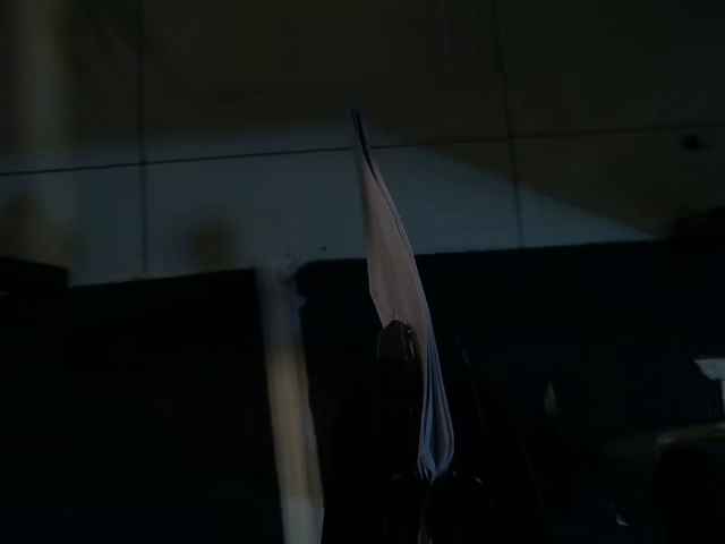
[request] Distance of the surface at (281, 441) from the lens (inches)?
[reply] 26.5 inches
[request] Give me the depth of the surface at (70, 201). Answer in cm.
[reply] 74.5 centimetres
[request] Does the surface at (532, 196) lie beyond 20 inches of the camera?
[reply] Yes
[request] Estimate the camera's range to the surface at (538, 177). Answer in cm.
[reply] 74.6 centimetres
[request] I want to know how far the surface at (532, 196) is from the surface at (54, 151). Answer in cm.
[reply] 79.3 centimetres
